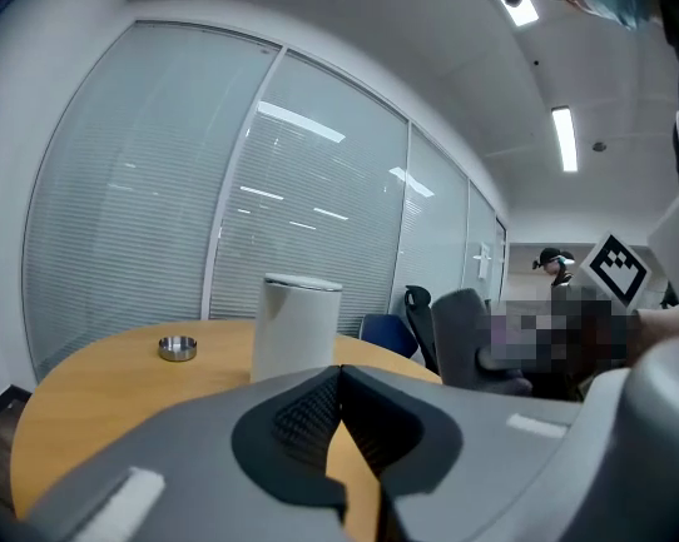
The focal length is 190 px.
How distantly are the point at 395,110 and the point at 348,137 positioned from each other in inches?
24.54

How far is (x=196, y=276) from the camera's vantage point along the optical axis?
696mm

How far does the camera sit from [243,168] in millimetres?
760

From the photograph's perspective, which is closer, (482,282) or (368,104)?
(368,104)

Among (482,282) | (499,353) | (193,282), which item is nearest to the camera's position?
(499,353)

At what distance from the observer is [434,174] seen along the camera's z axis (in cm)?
150.8

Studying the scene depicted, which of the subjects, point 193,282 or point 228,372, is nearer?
point 228,372

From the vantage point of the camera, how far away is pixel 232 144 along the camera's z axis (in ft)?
2.348

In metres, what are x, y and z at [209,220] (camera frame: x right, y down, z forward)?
(-0.553, -0.217, 0.709)

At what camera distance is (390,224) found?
123.7cm

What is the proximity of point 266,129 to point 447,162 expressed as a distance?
1772 millimetres

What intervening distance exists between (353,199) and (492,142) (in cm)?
316.8

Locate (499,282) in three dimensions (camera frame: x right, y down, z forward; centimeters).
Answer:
(295.9, 19.2, 287.3)

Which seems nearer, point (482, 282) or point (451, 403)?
point (451, 403)

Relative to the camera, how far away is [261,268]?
842 mm

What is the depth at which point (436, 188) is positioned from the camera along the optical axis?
5.016 ft

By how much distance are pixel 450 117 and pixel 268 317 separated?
284.1 cm

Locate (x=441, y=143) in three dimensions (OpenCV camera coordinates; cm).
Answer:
(104.1, -132.9, 159.8)

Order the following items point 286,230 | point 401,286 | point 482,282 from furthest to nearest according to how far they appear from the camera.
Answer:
point 482,282 > point 401,286 > point 286,230

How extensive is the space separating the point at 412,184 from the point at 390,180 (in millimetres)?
254

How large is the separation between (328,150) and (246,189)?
20.24 inches

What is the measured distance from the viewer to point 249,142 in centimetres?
75.6

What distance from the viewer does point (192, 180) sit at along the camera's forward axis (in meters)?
0.651
